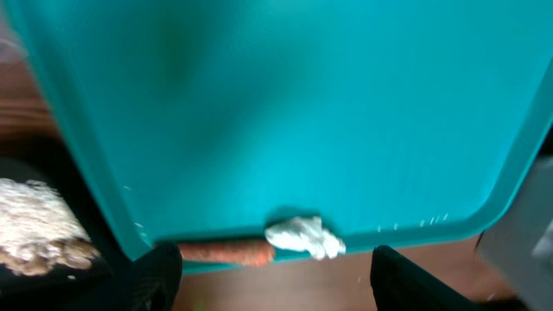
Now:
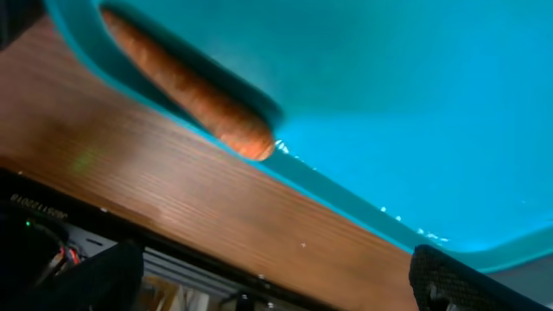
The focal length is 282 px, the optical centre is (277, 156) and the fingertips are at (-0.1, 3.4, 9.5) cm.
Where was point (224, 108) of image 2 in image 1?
[231, 249]
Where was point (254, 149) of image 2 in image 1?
[262, 257]
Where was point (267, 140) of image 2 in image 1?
[265, 247]
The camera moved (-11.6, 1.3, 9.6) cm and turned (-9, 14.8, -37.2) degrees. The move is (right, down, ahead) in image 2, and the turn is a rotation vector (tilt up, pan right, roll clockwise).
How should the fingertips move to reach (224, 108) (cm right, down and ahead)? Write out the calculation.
Match in image 1: (231, 249)
Lens distortion: small
Corrected for the turn = (231, 249) rotated by (9, -14.8, 37.2) degrees = (121, 138)
Parallax in x = 121 - 224 = -103 px
Pixels from centre = 121 - 277 = -156 px
Depth = (focal length * move right - pixels from centre * move ahead) / parallax = (282 * (-11.6) - (-156) * 9.6) / (-103) = (-3271.2 - (-1497.6)) / (-103) = -1773.6 / (-103) = 17.2 cm
Right of the camera = (x - centre x) * depth / focal length = (224 - 277) * 17.2 / 282 = -3.2 cm
Down from the camera = (y - centre y) * depth / focal length = (108 - 156) * 17.2 / 282 = -2.9 cm
Offset = (right, down, depth) - fingertips = (-3.2, -2.9, 17.2) - (-0.1, 3.4, 9.5) = (-3.1, -6.3, 7.7) cm
Between the fingers? no
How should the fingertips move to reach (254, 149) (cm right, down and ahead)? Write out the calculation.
Match in image 1: (262, 257)
Lens distortion: small
Corrected for the turn = (262, 257) rotated by (9, -14.8, 37.2) degrees = (146, 164)
Parallax in x = 146 - 254 = -108 px
Pixels from centre = 146 - 277 = -131 px
Depth = (focal length * move right - pixels from centre * move ahead) / parallax = (282 * (-11.6) - (-131) * 9.6) / (-108) = (-3271.2 - (-1257.6)) / (-108) = -2013.6 / (-108) = 18.6 cm
Right of the camera = (x - centre x) * depth / focal length = (254 - 277) * 18.6 / 282 = -1.5 cm
Down from the camera = (y - centre y) * depth / focal length = (149 - 156) * 18.6 / 282 = -0.5 cm
Offset = (right, down, depth) - fingertips = (-1.5, -0.5, 18.6) - (-0.1, 3.4, 9.5) = (-1.4, -3.9, 9.1) cm
Between the fingers? no
